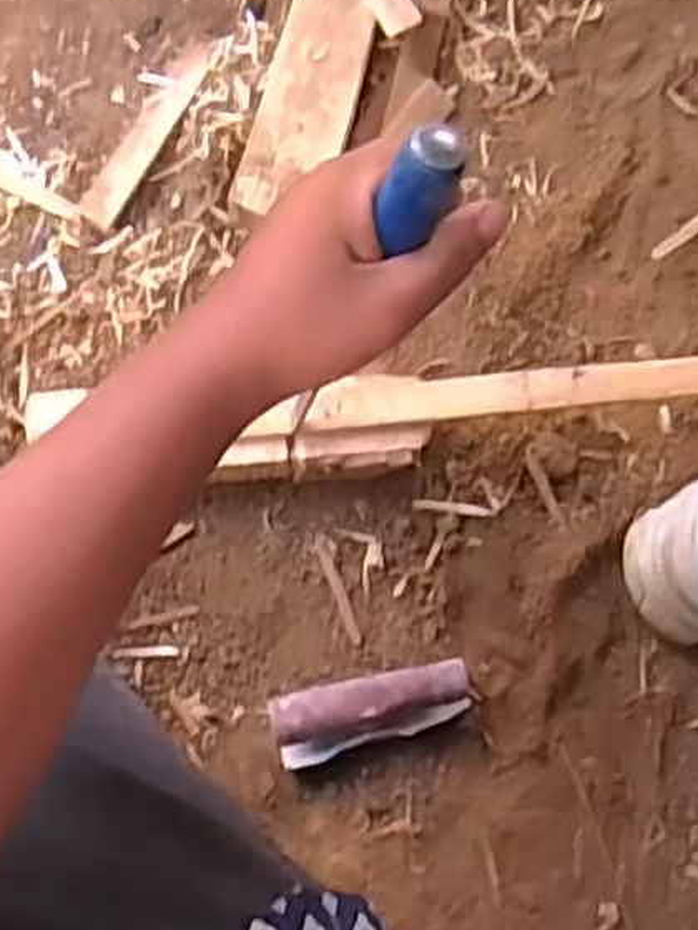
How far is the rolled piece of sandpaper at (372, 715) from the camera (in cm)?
54.5
